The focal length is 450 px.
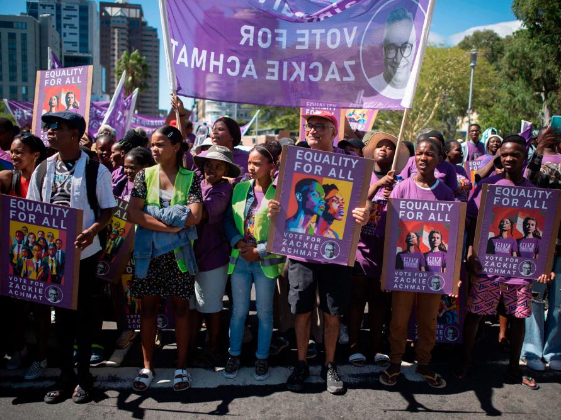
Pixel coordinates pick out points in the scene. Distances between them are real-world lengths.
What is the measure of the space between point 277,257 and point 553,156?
325 cm

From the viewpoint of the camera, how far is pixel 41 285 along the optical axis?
3.62 meters

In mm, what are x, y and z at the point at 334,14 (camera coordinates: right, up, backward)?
(514, 1879, -4291)

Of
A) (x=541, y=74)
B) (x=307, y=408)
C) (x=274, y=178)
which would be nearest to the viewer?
(x=307, y=408)

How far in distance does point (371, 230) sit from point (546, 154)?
2705mm

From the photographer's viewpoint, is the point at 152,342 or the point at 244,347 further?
the point at 244,347

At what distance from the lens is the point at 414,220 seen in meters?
3.83

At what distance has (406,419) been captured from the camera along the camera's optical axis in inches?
136

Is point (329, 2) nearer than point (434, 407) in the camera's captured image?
No

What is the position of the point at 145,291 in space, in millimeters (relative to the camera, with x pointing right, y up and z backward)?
(-1125, -681, -3723)

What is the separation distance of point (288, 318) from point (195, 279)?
4.20 ft

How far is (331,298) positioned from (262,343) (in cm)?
81

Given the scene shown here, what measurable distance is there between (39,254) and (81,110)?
3435mm

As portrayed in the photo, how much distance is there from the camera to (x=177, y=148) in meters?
3.85

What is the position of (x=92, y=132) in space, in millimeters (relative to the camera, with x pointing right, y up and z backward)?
(-5002, 2074, -11881)

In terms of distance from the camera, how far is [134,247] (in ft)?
12.3

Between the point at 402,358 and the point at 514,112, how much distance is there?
29.2 metres

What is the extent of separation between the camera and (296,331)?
397 centimetres

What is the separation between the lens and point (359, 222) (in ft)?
12.0

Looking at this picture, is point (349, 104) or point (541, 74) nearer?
point (349, 104)

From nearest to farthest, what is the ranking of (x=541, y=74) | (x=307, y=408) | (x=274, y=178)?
(x=307, y=408) < (x=274, y=178) < (x=541, y=74)

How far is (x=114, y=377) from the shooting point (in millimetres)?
3995

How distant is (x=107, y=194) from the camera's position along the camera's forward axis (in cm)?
367
